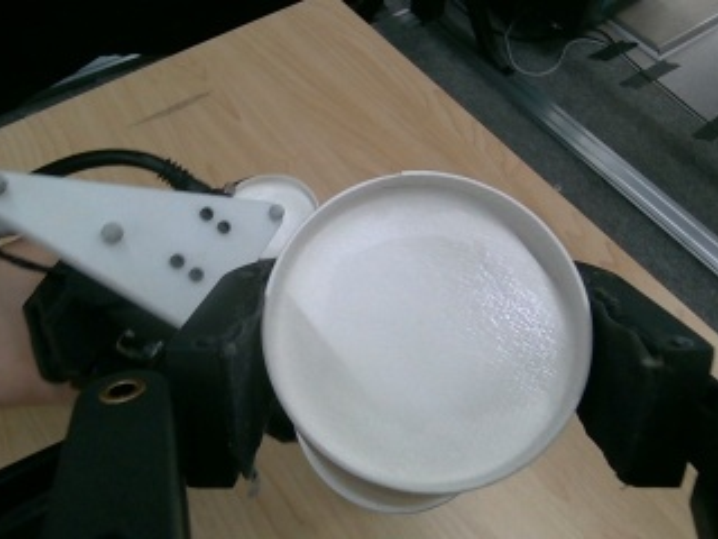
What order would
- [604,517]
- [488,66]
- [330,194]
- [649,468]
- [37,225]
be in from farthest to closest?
[488,66], [330,194], [604,517], [37,225], [649,468]

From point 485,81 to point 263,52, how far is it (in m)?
1.08

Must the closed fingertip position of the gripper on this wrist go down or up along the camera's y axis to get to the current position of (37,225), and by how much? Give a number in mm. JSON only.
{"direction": "up", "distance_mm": 19}

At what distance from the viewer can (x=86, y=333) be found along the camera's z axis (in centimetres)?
18.3

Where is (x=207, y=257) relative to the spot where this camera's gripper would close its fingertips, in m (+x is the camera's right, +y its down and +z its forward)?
(-0.063, -0.011, 0.053)

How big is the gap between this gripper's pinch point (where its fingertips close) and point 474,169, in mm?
382

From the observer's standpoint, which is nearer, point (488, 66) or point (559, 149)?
point (559, 149)

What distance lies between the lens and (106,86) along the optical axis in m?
0.52

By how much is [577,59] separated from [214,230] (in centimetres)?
164.4

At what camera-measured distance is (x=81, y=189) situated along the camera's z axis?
0.489ft

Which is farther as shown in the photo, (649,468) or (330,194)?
(330,194)

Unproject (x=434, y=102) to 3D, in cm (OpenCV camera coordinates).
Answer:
(7.9, -17.5, 50.8)

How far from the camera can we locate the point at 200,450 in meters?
0.07

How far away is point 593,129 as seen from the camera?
1357 millimetres

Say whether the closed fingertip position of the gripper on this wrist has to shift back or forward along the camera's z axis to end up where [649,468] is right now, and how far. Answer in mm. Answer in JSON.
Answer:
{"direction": "back", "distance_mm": 42}

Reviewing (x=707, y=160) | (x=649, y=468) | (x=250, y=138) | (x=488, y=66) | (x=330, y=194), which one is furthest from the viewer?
(x=488, y=66)

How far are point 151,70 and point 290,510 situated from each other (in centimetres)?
46.0

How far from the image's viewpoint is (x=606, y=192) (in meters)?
1.27

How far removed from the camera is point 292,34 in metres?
0.56

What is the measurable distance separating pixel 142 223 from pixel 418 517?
270 mm

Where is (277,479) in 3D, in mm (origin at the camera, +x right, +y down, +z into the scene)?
(-56, 144, 337)

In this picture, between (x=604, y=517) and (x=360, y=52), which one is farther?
(x=360, y=52)

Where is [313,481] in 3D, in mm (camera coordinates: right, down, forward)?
(-31, 146, 336)

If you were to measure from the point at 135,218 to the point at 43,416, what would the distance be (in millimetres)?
283

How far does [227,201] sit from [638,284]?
1.215 feet

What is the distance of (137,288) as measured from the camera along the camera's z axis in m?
0.15

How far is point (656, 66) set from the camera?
58.32 inches
